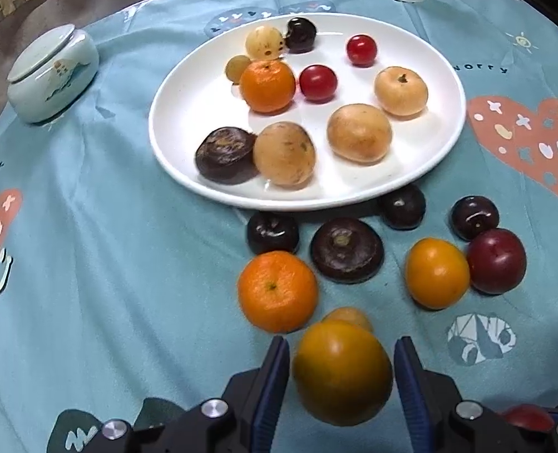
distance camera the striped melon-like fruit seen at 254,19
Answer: striped melon-like fruit not visible
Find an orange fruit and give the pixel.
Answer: 436,272
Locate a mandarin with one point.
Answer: 268,86
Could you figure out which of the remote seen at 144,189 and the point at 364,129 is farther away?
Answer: not found
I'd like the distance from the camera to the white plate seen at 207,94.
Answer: 11.8 inches
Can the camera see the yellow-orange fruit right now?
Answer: yes
